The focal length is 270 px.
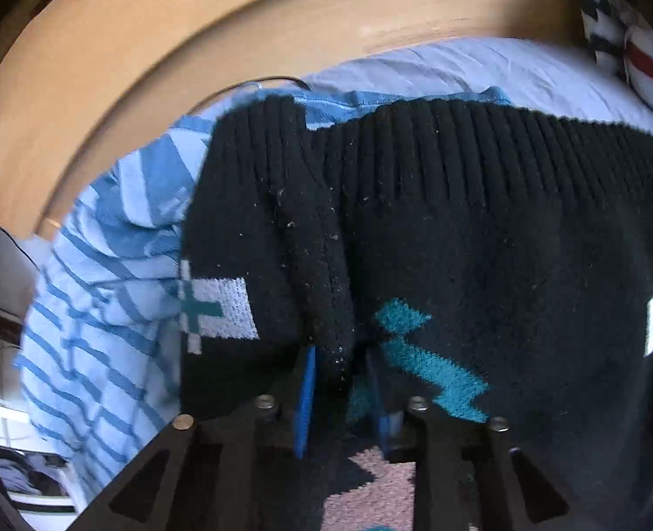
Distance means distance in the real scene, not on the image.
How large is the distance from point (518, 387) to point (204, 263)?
0.16 metres

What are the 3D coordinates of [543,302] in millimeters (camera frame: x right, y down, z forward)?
(95, 15, 90)

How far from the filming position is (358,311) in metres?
0.12

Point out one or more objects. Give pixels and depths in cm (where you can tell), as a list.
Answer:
- black sweater (467, 220): 10.6 cm
- headboard (168, 62)

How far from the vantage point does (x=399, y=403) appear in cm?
7.5

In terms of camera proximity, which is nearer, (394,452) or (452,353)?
(394,452)

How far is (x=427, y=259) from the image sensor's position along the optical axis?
10.7 cm

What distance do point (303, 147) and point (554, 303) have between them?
14.5cm

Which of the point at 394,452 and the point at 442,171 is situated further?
the point at 442,171

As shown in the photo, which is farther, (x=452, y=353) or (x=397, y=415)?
(x=452, y=353)

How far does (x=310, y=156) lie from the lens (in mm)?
131

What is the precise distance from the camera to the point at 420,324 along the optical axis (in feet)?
0.35

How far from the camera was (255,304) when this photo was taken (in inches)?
4.73

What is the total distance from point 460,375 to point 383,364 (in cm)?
3.7

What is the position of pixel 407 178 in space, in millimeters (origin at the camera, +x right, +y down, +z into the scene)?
(36, -39, 114)

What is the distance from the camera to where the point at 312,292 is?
116mm

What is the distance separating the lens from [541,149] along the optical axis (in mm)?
97

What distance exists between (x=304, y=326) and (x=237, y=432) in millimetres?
61
